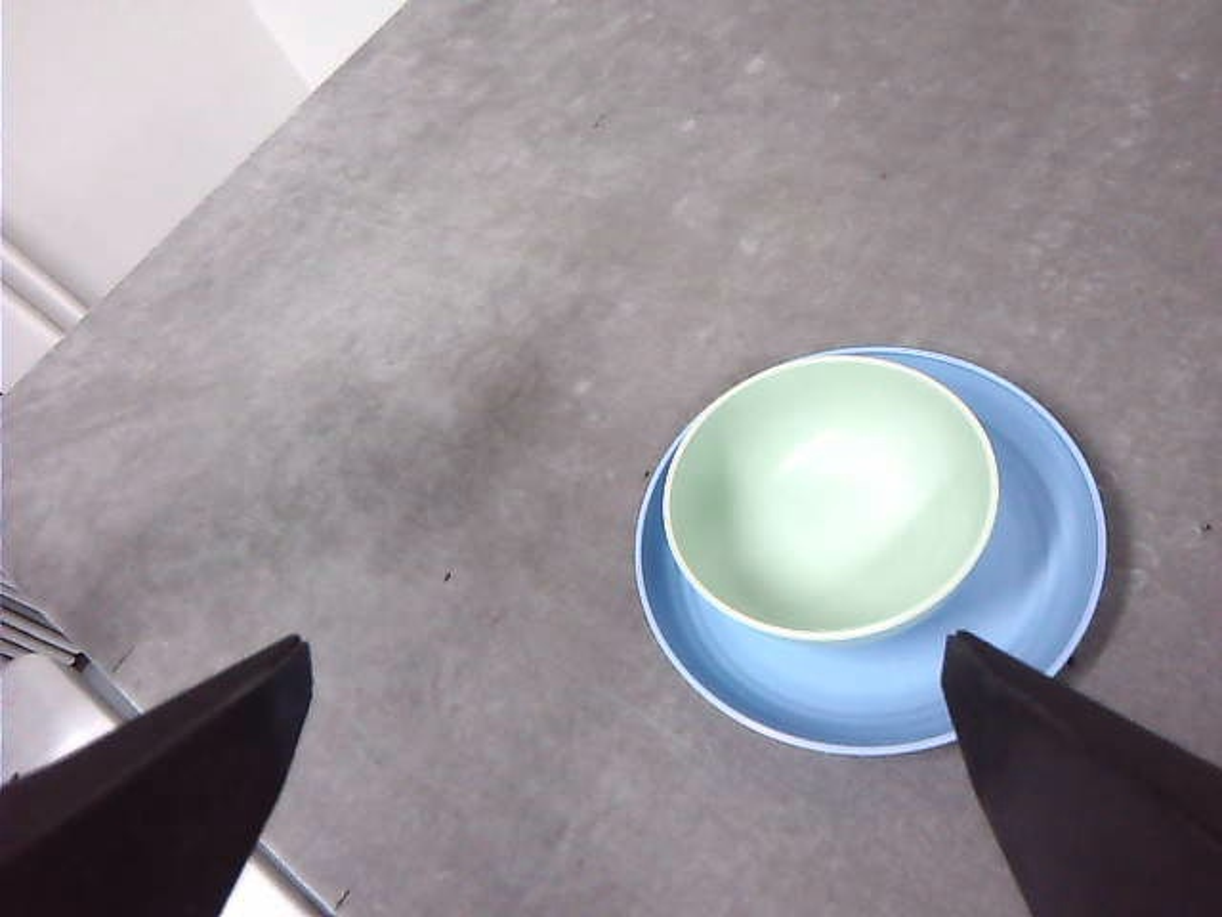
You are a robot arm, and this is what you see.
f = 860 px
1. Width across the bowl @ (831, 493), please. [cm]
14.0
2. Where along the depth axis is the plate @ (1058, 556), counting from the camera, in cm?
36.8
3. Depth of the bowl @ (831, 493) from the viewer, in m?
0.425
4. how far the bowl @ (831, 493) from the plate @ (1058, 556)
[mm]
103
